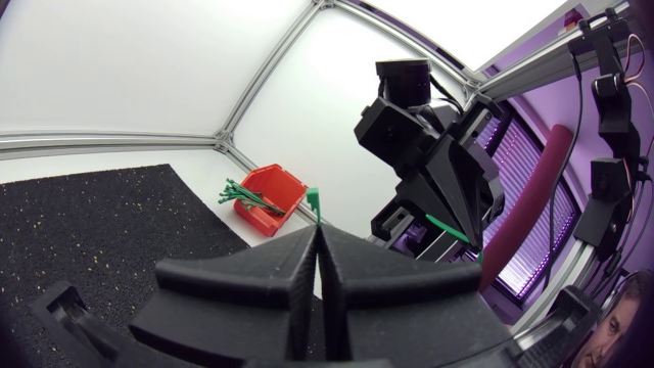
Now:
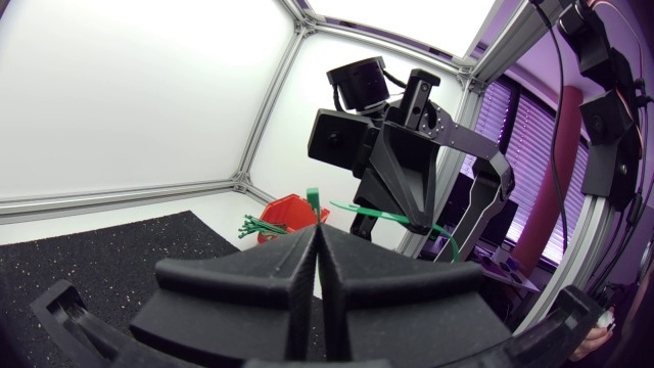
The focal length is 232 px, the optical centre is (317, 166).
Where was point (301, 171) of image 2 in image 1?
[288, 141]
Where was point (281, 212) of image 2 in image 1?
[261, 180]
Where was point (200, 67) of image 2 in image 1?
[210, 15]
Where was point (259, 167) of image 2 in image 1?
[244, 129]
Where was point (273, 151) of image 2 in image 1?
[262, 116]
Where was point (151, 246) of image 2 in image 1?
[124, 200]
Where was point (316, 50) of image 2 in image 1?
[330, 25]
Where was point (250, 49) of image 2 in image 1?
[265, 8]
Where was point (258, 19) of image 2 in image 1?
out of view
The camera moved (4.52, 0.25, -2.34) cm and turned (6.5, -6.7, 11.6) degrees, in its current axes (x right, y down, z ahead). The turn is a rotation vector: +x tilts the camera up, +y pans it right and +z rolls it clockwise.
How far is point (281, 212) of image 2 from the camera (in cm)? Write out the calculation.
Same point in image 1: (261, 180)
Lens distortion: small
Corrected for the turn = (261, 180) rotated by (-6.5, 6.7, -11.6) degrees = (295, 214)
Shift in x = 295 − 281 = 14 px
Pixels from centre = 295 − 317 = -22 px
Depth = (focal length × move right − pixels from centre × move ahead) ÷ shift = (232 × 4.52 − (-22) × (-2.34)) ÷ 14 = (1048.64 − 51.48) ÷ 14 = 997.16 ÷ 14 = 71.2 cm
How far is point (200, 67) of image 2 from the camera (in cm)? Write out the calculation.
Same point in image 1: (210, 15)
Lens distortion: too large to triangulate
Depth by eye ≈ 56.8 cm
